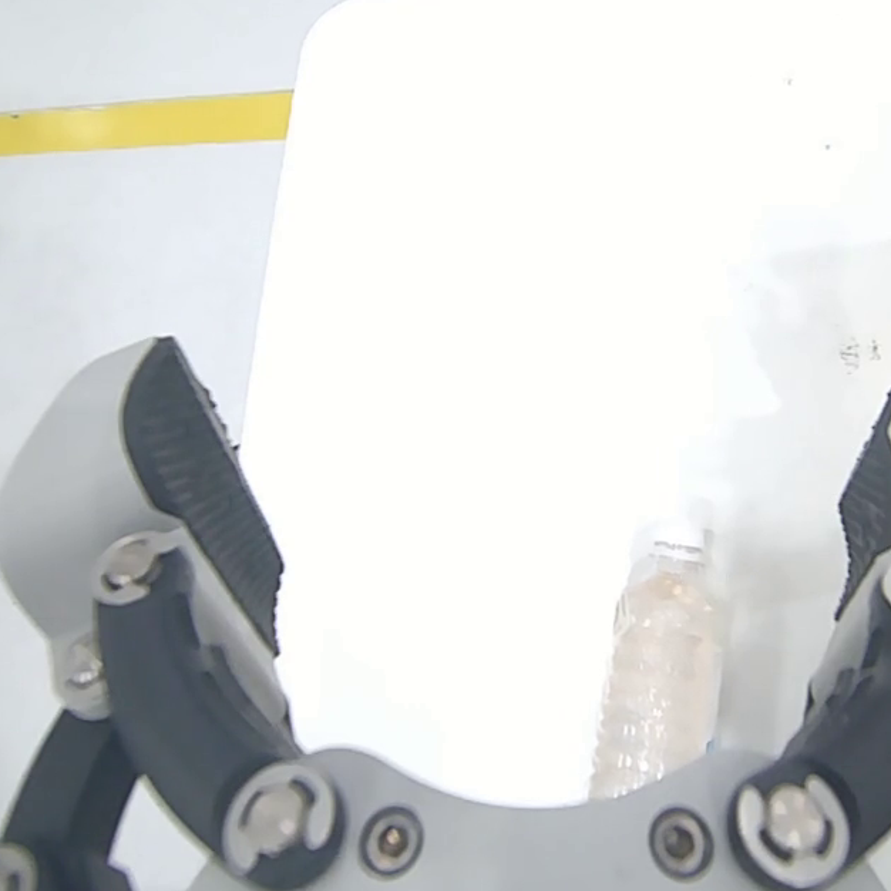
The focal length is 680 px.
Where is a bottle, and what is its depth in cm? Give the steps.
Position in the image: (659, 713)
Endpoints: (612, 654), (720, 670)
Size in the image = sqrt((720 - 612)^2 + (670 - 654)^2) = 109 px
True size ≈ 6.4 cm
Distance = focal length * true size / size in the image = 680 * 6.4 / 109 = 39.9 cm
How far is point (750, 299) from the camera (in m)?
0.44
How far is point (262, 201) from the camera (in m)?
1.22
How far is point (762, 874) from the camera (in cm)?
5.7
